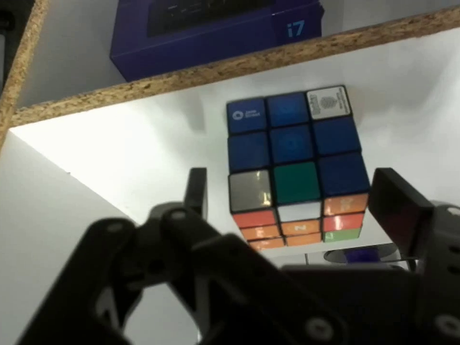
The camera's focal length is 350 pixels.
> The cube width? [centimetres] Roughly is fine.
roughly 2 centimeters
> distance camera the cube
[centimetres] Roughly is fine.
roughly 16 centimeters
